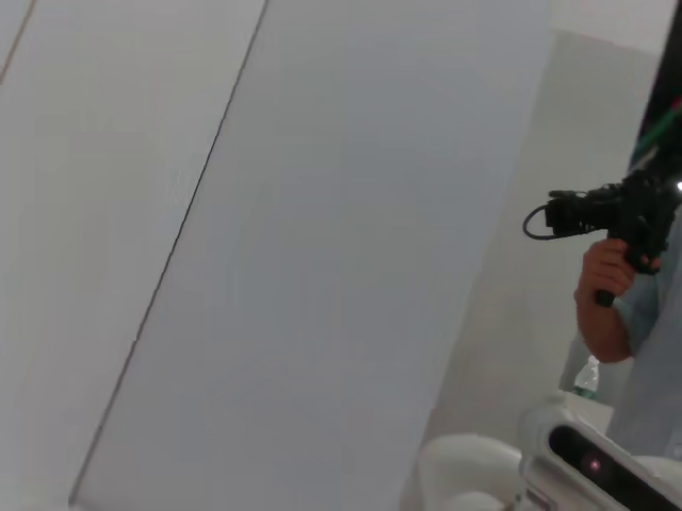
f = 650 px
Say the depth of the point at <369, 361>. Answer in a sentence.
The point at <369, 361> appears at a camera distance of 76.9 centimeters.
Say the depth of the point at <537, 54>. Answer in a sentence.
The point at <537, 54> appears at a camera distance of 80.0 centimeters.
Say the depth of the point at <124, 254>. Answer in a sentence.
The point at <124, 254> appears at a camera distance of 68.9 centimeters.
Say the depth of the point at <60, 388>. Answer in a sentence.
The point at <60, 388> appears at a camera distance of 65.8 centimeters.
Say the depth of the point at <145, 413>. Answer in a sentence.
The point at <145, 413> appears at a camera distance of 76.8 centimeters.
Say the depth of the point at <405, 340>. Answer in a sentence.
The point at <405, 340> appears at a camera distance of 77.0 centimeters.
